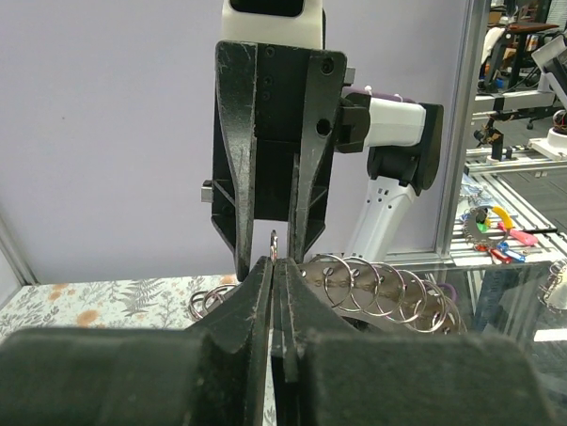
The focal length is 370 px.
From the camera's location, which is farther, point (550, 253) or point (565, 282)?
point (550, 253)

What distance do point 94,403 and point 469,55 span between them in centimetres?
75.1

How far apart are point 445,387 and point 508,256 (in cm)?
90.6

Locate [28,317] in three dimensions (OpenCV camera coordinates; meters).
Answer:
(-0.557, 0.228, 0.779)

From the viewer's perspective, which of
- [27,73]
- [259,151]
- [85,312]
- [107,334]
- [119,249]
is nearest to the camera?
[107,334]

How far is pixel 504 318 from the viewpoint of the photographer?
70.7 centimetres

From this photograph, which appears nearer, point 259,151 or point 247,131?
point 247,131

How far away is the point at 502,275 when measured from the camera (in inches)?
30.90

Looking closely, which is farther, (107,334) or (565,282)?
(565,282)

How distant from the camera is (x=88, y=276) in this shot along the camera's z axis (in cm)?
92.1

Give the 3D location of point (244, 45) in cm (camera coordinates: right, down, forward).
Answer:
(-2.0, -8.4, 18.5)

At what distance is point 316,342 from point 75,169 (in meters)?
0.88

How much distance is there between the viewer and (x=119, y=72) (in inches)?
26.87

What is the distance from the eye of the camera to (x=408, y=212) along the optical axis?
2.646 ft

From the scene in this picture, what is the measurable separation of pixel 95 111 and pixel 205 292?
43.0 cm

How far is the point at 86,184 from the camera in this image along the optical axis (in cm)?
79.7

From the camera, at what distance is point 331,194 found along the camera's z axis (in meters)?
0.81

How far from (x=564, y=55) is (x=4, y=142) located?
44.11 inches

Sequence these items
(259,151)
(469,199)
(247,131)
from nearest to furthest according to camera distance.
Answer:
1. (247,131)
2. (259,151)
3. (469,199)

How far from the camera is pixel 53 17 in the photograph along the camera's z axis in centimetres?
63.9

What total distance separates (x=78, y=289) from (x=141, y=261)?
155 millimetres

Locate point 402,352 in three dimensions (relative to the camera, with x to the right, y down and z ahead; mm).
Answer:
(11, 12, 32)

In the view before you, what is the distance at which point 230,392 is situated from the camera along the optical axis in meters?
0.05
